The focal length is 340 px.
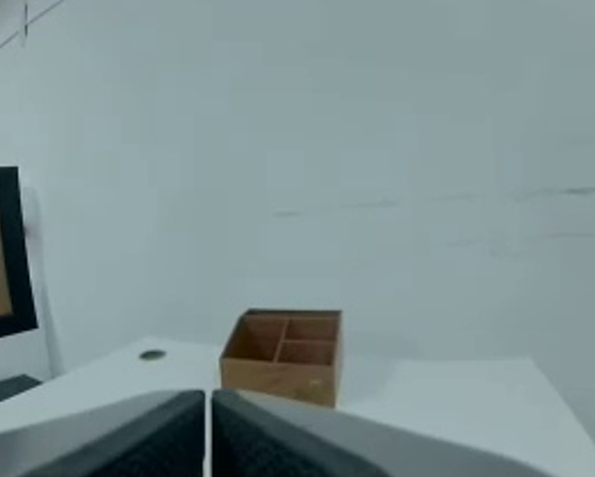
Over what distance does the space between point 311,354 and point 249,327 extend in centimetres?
13.5

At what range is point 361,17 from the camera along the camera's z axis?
84.1 centimetres

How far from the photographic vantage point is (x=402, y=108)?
83.5cm

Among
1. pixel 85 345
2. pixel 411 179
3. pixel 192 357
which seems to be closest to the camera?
pixel 192 357

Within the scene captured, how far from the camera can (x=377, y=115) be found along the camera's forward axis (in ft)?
2.800

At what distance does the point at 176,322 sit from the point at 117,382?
0.463 m

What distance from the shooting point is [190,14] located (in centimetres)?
97.7

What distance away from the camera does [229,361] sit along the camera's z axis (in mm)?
554

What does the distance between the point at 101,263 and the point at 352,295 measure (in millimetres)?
892

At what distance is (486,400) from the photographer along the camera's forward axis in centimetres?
52.7

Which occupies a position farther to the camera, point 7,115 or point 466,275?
point 7,115

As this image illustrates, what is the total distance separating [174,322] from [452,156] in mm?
928

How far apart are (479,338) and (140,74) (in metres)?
1.295

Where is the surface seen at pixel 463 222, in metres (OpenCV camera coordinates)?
(0.393, -0.035, 0.815)

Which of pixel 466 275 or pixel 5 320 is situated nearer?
pixel 5 320

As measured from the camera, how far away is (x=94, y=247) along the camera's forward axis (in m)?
1.141

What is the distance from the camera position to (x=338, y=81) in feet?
2.859

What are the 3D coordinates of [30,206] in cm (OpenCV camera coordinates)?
(-119.6, -13.9, 124.9)

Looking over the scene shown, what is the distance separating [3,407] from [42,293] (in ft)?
3.413

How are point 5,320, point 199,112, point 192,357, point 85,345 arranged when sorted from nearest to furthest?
point 5,320
point 192,357
point 199,112
point 85,345

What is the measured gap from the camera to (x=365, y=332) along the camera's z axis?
0.894 m

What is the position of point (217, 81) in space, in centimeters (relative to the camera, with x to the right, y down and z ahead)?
(-22.5, -48.0, 96.5)
